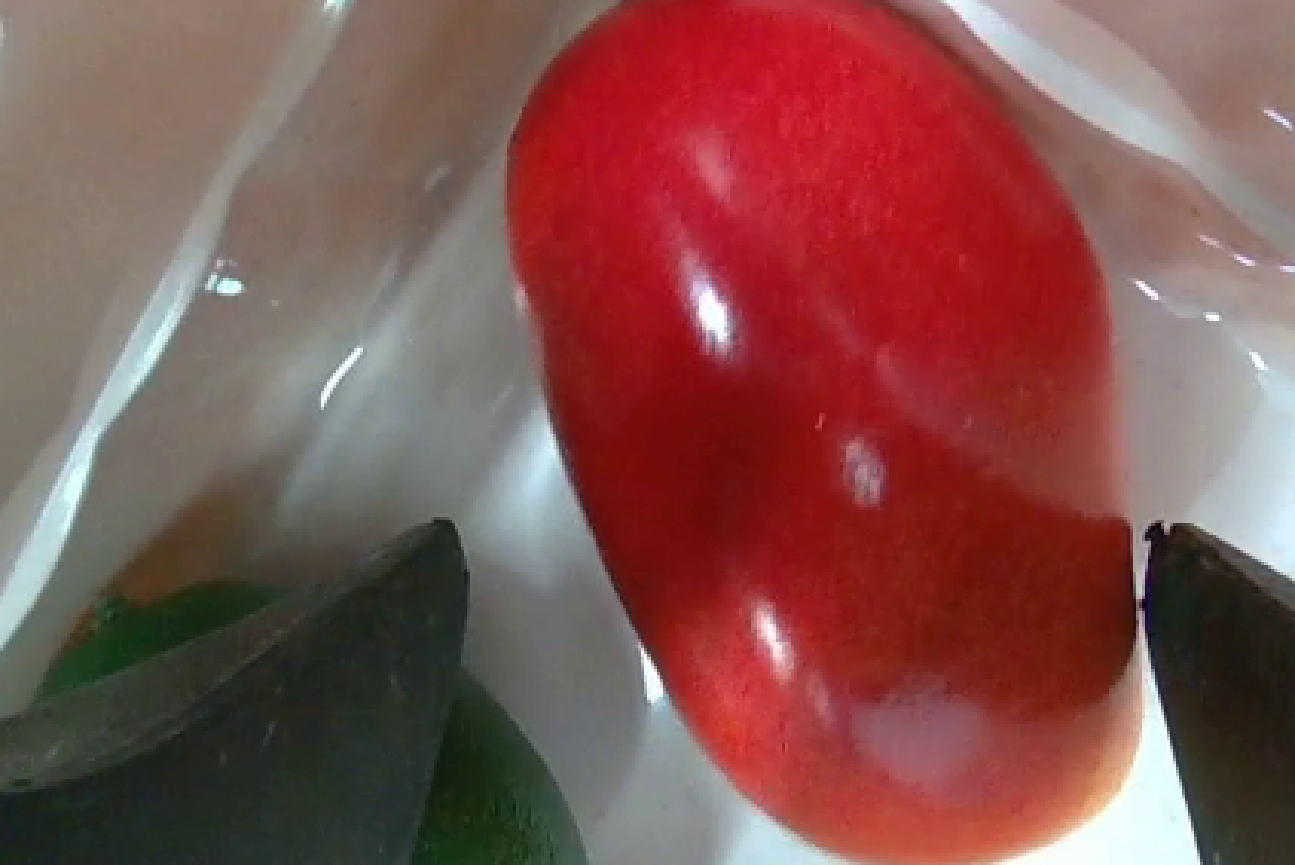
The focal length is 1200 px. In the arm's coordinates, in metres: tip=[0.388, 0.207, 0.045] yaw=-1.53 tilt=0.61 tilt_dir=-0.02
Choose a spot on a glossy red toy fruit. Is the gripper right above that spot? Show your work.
Glossy red toy fruit: pixel (832, 539)
Going straight down, the gripper lands at: (800, 539)
Gap right in the image: about 0.002 m
Gap up in the image: about 0.008 m
Image right, in the arm's axes = (cos(yaw), sin(yaw)) = (cos(-1.53), sin(-1.53)) = (0.041, -0.999)
Image up, in the arm's axes = (-sin(yaw), cos(yaw)) = (0.999, 0.041)
Move = gap right * image right + gap up * image up = 0.002 * (0.041, -0.999) + 0.008 * (0.999, 0.041) = (0.008, -0.002) m
New position = tip + move = (0.388, 0.207) + (0.008, -0.002) = (0.396, 0.205) m
Length of the move = sqrt(0.008^2 + (-0.002)^2) = 0.008 m
Lined up (within 0.02 m)? 0.008 < 0.02, so yes
